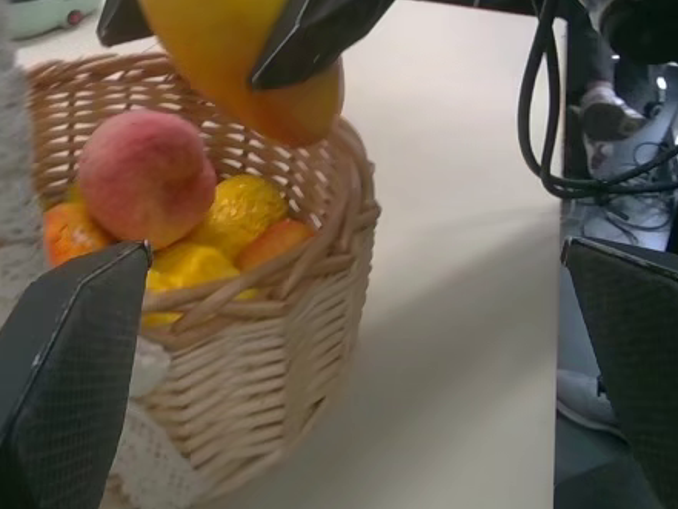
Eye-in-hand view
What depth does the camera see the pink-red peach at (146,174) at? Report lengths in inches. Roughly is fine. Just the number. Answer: 10
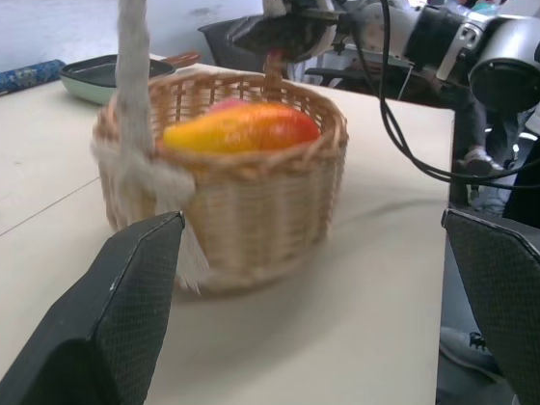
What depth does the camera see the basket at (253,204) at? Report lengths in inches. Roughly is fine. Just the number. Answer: 9
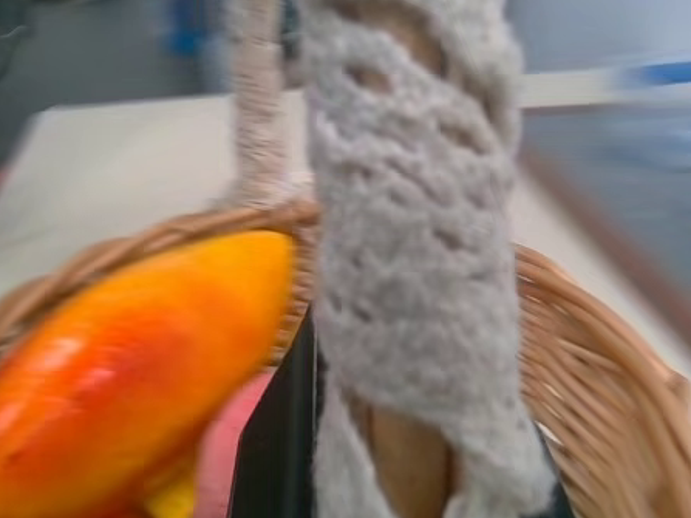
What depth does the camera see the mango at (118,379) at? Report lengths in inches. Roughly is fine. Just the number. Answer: 6
